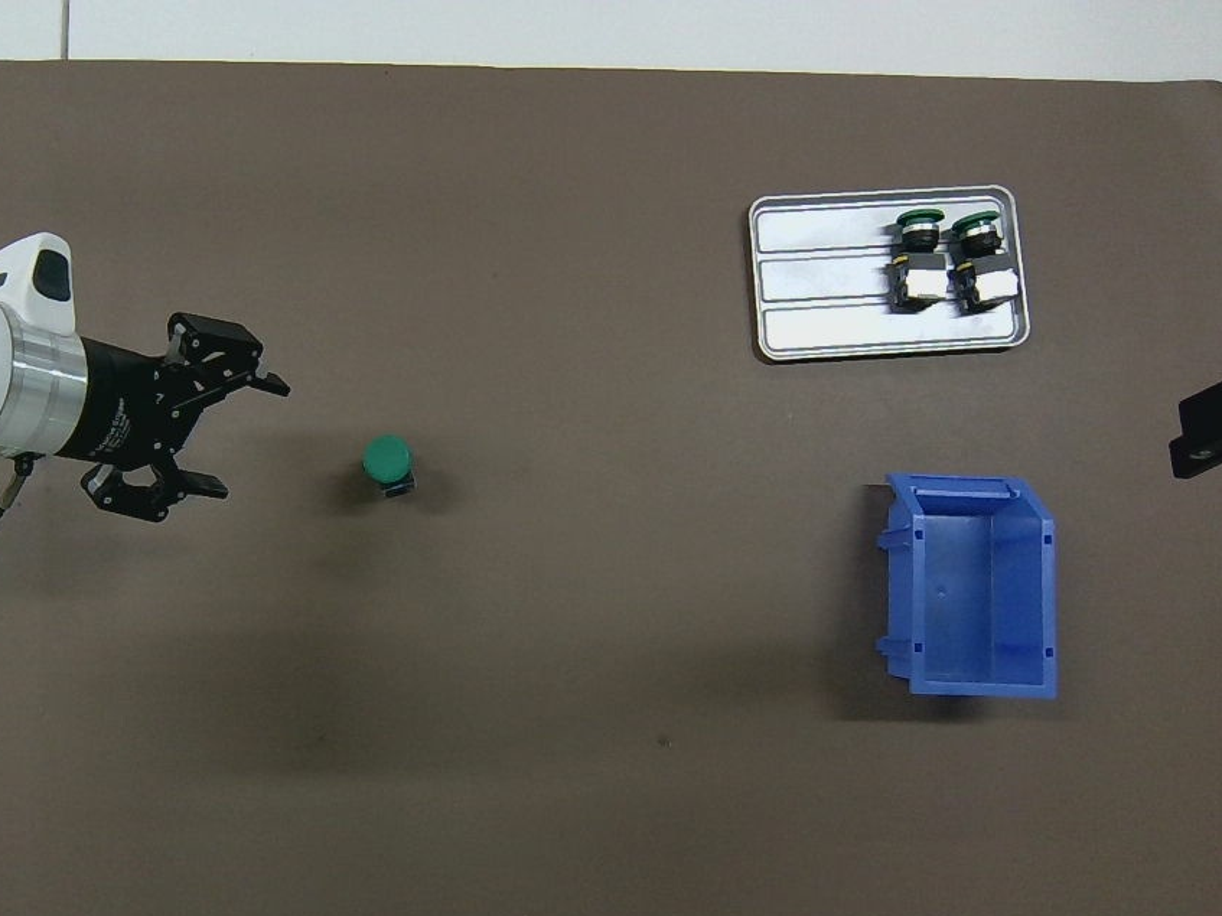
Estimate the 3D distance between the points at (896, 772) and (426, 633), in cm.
41.6
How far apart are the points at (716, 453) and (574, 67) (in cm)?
37.1
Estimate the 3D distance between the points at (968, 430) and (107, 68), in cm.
82.6
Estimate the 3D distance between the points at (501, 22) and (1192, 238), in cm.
64.5
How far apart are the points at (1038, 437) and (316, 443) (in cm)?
62.5
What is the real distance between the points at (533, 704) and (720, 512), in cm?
23.1
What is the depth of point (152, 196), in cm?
87.8
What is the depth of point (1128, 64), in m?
0.891
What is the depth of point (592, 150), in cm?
88.3
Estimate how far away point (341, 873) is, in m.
0.827
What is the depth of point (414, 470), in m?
0.844
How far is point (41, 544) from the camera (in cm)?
84.3
